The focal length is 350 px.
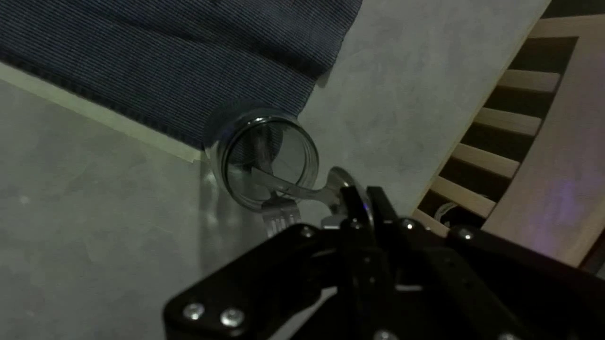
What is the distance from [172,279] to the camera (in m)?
0.385

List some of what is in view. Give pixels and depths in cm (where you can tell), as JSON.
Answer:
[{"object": "fork", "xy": [279, 213]}, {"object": "wooden chair", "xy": [548, 188], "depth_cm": 41.9}]

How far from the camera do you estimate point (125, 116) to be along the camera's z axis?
0.325 meters

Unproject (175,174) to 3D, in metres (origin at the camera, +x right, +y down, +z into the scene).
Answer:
(-0.129, 0.003, 0.354)

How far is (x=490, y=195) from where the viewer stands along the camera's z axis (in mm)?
476

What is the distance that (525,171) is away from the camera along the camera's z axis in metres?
0.441

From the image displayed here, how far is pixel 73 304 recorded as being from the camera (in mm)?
358

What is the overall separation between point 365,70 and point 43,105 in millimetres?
313

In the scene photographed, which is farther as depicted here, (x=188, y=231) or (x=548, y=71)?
(x=548, y=71)

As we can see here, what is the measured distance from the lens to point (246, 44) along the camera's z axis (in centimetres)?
33.4

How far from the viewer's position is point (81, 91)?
1.007 ft

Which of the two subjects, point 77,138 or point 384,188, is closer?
point 77,138

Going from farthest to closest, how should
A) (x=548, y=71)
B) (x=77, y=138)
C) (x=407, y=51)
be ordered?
(x=548, y=71) > (x=407, y=51) > (x=77, y=138)

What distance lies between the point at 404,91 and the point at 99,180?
1.117 feet

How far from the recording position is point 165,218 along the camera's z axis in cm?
36.3

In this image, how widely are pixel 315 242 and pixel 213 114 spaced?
240 mm

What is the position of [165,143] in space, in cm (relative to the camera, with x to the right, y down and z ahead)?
(-13.5, -2.7, 34.2)

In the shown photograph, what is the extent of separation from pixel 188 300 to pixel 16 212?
328 millimetres
